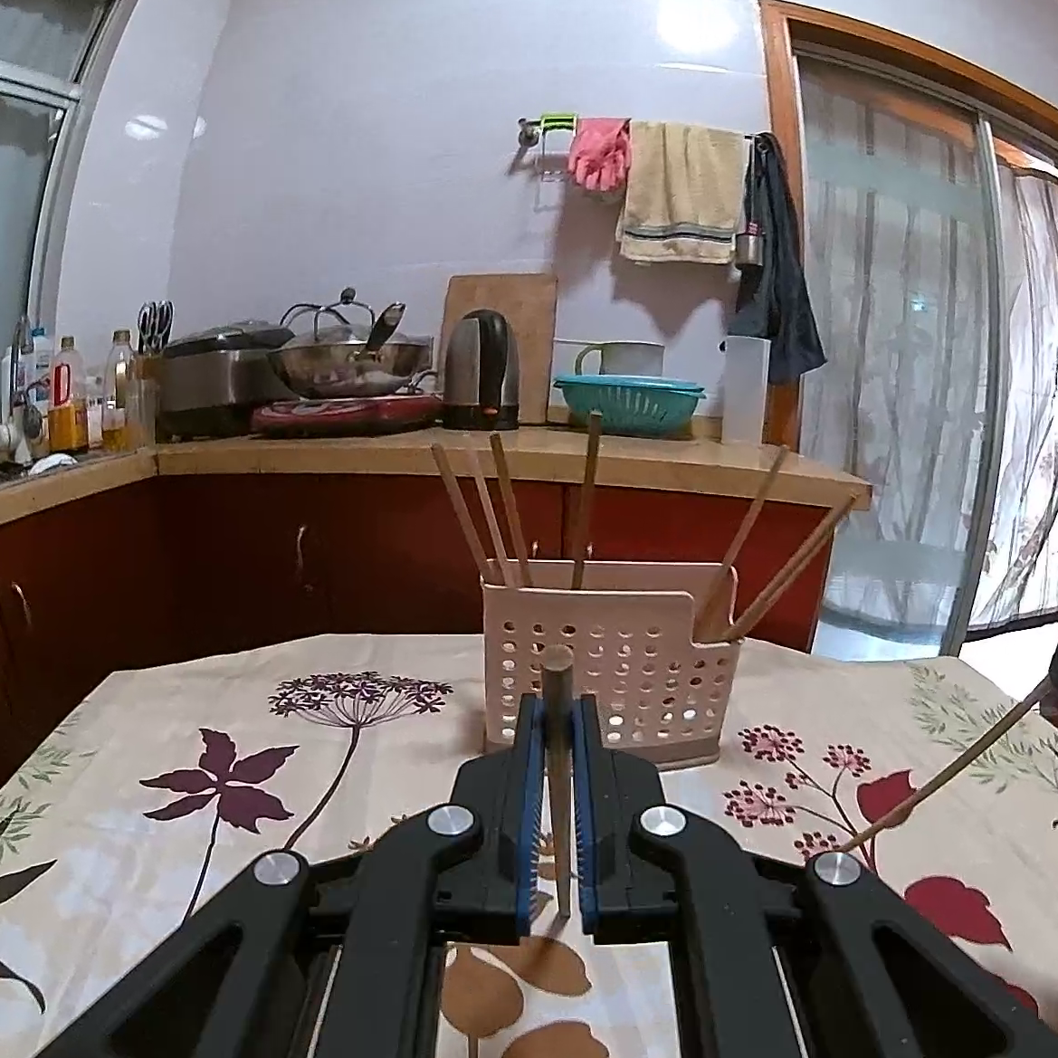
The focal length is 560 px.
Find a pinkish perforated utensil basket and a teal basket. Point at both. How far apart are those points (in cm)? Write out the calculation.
Pinkish perforated utensil basket: pixel (662, 687), depth ≈ 37.7 cm
Teal basket: pixel (632, 405), depth ≈ 96.1 cm
Offset in the image plane ≈ 38.5 cm
Depth offset = 96.1 - 37.7 = 58.4 cm
Straight-line distance = √(offset in the image plane² + depth offset²) = √(38.5² + 58.4²) = 69.9 cm
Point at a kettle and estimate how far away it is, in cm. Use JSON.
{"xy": [481, 360], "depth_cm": 94.5}
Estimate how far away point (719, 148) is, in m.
0.924
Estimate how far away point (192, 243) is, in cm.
117.3
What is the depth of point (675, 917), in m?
0.064
